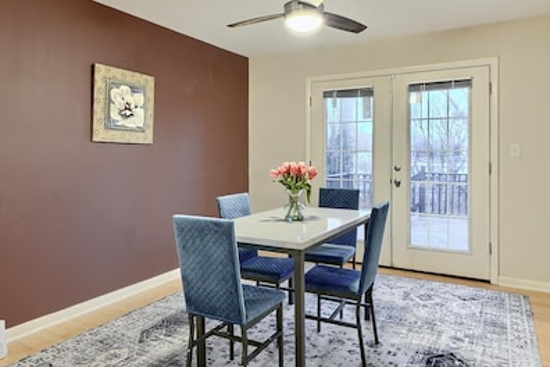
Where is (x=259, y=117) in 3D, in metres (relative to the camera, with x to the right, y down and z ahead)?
(-0.20, -0.82, 5.06)

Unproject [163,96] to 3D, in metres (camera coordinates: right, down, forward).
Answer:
(-1.05, -0.82, 3.86)

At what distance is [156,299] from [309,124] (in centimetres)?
245

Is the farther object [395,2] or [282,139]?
[282,139]

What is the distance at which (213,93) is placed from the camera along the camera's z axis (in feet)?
14.8

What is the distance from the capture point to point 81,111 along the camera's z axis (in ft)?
10.4

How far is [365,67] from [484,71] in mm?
1127

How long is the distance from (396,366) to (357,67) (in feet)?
9.87

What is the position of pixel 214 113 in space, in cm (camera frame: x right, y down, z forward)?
(-67, -78, 455)

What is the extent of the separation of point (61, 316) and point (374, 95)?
343 cm

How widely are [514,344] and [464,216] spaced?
4.98 feet

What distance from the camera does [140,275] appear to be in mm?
3752

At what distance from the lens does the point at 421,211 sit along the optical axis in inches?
165

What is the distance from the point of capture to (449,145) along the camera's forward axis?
3.99 meters

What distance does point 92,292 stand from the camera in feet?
10.9

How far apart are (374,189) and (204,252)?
2.77 metres

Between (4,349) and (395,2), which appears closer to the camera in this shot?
(4,349)

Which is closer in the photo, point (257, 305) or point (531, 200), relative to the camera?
point (257, 305)

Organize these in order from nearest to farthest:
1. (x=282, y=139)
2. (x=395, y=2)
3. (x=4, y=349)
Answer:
(x=4, y=349) < (x=395, y=2) < (x=282, y=139)

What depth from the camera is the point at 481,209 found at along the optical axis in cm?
391

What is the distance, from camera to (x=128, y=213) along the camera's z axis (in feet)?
11.8

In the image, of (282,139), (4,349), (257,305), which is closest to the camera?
(257,305)

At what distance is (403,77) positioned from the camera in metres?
4.14
